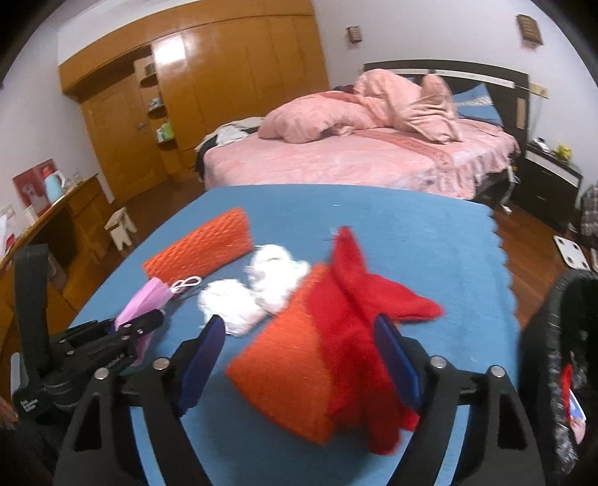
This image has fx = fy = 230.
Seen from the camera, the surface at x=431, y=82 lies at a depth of 652 mm.
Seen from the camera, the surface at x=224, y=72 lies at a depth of 2098 mm.
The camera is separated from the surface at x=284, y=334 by 175 mm.
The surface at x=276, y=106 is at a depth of 2692 mm.
